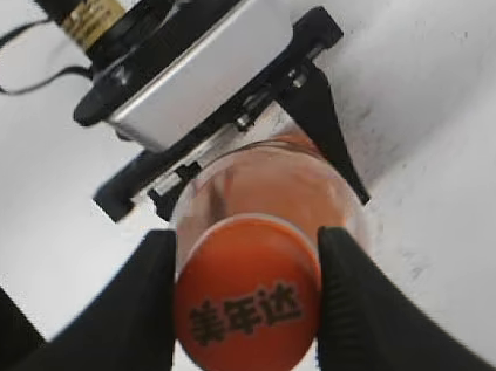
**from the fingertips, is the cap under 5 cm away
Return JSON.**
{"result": true}

